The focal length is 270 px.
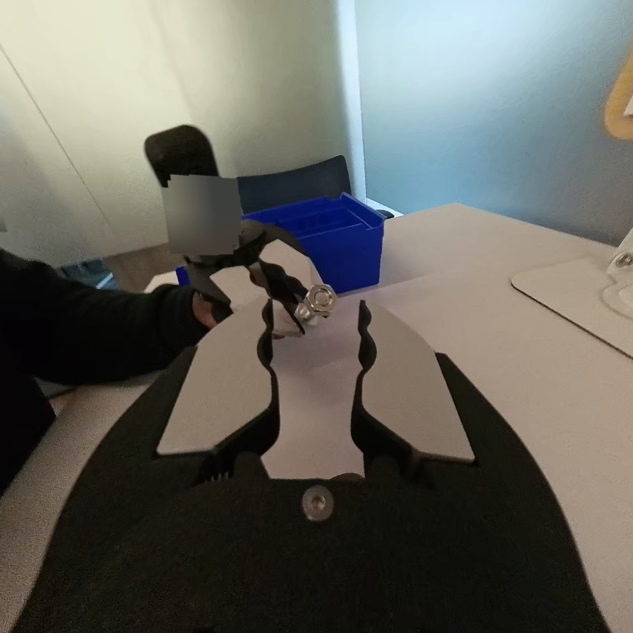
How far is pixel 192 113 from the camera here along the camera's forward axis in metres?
1.026

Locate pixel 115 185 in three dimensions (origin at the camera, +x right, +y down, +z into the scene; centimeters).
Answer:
(-81.7, -53.4, 108.2)

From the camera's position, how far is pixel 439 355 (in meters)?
0.090

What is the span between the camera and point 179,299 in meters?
0.289

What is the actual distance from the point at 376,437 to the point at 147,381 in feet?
1.089

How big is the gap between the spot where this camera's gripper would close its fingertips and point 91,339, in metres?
0.298

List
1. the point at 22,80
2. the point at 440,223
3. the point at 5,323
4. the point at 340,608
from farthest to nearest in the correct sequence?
the point at 22,80 > the point at 440,223 > the point at 5,323 > the point at 340,608

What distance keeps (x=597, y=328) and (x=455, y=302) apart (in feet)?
0.422

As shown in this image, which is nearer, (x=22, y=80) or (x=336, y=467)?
(x=336, y=467)

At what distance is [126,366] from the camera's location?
31.1 cm

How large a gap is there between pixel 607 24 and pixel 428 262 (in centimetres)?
35.8

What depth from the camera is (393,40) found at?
775 millimetres

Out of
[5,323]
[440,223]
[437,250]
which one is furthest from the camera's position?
[440,223]

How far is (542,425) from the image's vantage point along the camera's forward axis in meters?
0.200

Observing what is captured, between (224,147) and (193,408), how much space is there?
1316 mm

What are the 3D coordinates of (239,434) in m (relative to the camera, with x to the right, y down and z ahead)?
(-0.019, 0.029, 0.065)

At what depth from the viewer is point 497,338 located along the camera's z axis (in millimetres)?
278

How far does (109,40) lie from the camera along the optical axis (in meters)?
0.876

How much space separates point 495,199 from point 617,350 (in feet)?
1.493

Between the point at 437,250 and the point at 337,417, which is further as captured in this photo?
the point at 437,250

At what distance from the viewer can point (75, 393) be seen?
322 mm

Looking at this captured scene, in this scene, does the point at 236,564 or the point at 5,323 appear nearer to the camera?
the point at 236,564

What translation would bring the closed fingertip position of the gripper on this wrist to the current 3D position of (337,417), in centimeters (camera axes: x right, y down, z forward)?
(1.9, 10.0, 9.3)

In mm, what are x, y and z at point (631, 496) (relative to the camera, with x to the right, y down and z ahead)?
(188, 107, 159)

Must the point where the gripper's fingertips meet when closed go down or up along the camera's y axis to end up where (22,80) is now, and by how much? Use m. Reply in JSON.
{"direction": "up", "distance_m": 0.764}

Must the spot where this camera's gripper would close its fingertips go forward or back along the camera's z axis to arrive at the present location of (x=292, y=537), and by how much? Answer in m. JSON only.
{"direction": "back", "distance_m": 0.099}

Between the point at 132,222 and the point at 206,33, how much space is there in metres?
0.752
